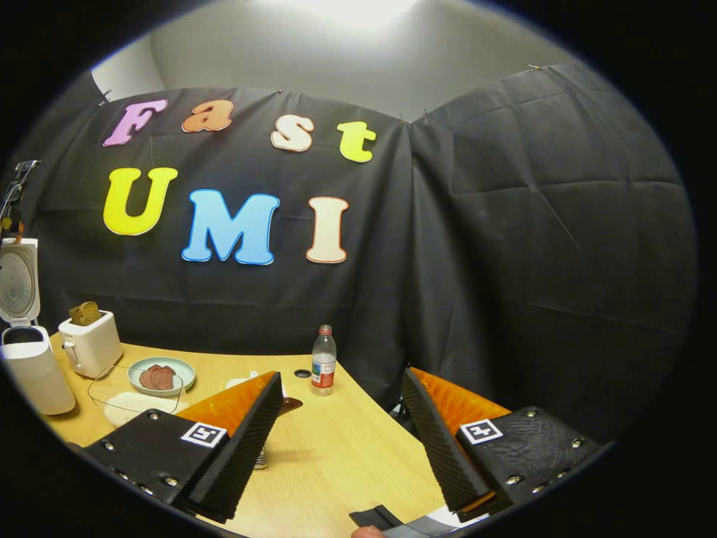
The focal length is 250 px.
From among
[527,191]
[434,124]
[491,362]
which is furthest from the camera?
[434,124]

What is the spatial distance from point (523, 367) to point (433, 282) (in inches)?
18.71

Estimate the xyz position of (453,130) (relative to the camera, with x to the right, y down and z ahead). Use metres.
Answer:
(0.432, -0.690, 0.834)

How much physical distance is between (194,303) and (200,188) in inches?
19.23

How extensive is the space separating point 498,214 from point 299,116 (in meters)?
0.959

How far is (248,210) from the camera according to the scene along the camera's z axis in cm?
79.7

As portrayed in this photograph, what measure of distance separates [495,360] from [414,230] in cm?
64.7

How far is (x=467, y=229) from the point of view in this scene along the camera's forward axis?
77.0 cm

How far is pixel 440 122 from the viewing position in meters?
0.915

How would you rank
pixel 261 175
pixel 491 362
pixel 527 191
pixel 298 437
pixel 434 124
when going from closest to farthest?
pixel 298 437, pixel 527 191, pixel 491 362, pixel 261 175, pixel 434 124

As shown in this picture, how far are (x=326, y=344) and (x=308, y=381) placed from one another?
0.564 feet

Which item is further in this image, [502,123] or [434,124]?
[434,124]

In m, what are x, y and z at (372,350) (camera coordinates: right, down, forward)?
(0.061, 0.379, 0.942)

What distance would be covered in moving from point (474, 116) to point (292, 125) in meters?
0.793

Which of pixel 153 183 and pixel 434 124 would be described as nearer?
pixel 153 183

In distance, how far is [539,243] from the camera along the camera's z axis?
533mm

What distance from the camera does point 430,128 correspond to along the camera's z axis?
97.6cm

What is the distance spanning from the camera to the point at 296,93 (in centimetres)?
86.4

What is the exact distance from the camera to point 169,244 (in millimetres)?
667

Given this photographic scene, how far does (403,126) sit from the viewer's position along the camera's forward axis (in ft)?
3.622

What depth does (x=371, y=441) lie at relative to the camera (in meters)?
0.362

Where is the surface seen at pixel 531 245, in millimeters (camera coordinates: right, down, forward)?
(498, -78, 557)

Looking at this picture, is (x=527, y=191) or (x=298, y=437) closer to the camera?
(x=298, y=437)
